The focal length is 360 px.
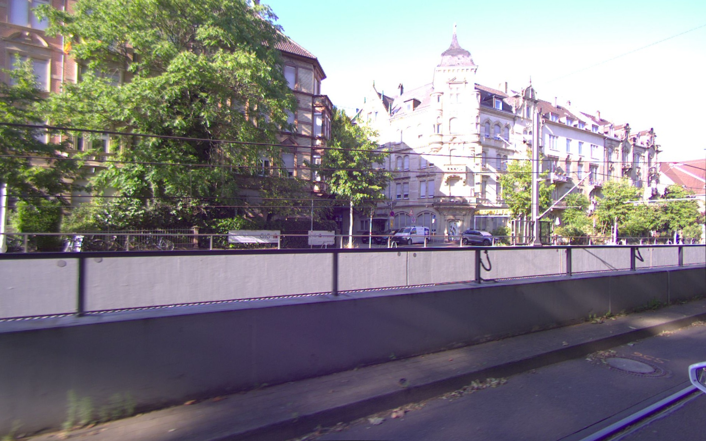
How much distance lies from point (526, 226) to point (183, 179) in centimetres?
1834

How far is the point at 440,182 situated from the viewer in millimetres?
42483

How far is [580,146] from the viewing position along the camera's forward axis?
5438 cm

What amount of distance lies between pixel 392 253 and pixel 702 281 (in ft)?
27.3

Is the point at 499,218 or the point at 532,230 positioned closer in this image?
the point at 532,230

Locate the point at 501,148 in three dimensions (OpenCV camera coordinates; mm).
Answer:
(18202, -8975, 45224)

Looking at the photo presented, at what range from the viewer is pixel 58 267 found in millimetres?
8527

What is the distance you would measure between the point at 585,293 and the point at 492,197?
41.2 meters

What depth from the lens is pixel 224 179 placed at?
23.0 meters

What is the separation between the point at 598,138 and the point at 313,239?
53.3m

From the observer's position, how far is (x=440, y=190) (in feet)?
139

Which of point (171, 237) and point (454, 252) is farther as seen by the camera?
point (171, 237)

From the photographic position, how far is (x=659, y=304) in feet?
21.4

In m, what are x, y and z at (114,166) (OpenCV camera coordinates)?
(-14.88, -3.35, 22.31)

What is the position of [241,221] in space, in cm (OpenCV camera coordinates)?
(-740, -14, 2341)

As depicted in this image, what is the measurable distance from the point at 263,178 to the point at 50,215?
471 inches

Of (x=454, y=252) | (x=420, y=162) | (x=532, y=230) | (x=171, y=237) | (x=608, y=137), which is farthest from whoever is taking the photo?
(x=608, y=137)

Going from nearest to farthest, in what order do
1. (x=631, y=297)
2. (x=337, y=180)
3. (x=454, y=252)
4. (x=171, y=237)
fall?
(x=631, y=297)
(x=454, y=252)
(x=171, y=237)
(x=337, y=180)

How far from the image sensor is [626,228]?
50052 mm

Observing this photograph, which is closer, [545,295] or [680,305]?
[545,295]

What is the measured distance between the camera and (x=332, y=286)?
12193 millimetres

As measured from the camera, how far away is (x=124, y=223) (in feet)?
68.2

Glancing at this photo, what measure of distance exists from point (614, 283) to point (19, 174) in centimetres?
1972
